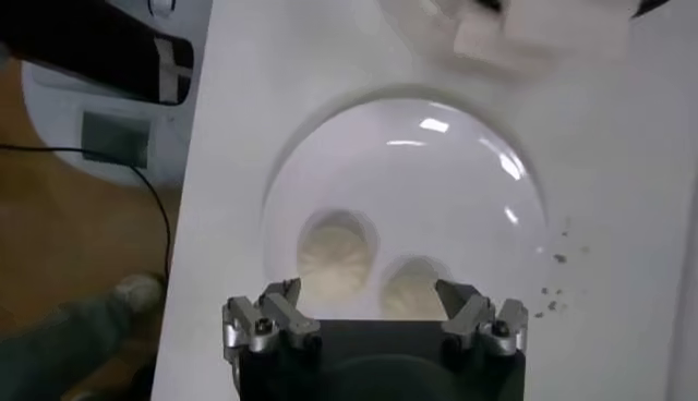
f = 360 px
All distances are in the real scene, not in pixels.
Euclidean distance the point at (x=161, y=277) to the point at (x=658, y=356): 119.2 cm
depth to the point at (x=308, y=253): 36.1 cm
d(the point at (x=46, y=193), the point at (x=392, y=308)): 124.0 cm
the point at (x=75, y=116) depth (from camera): 88.7 cm
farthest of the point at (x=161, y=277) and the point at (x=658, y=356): The point at (x=161, y=277)
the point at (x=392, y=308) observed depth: 38.4 cm
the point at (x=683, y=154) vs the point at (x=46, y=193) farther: The point at (x=46, y=193)
